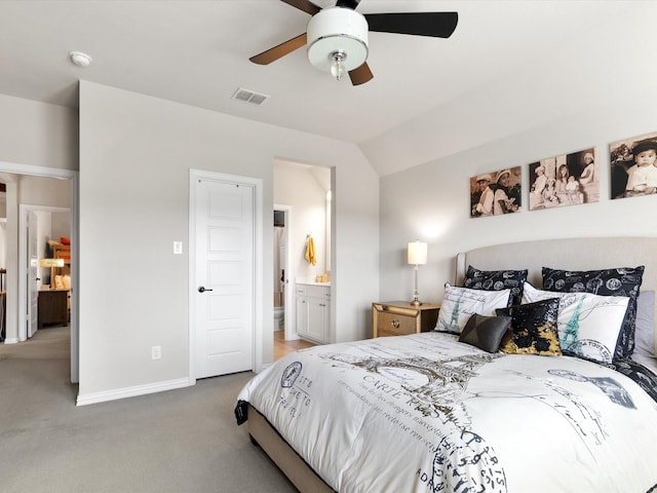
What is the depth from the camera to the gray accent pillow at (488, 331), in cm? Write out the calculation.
Edge pixels: (466, 322), (503, 336)
True size across the line of sight ~ 25.5 cm
Apparent size = sqrt((503 - 466)**2 + (336 - 322)**2) = 40 px
Focal length ~ 360 px
Distance from the camera = focal length * true size / apparent size = 360 * 25.5 / 40 = 229.5 cm
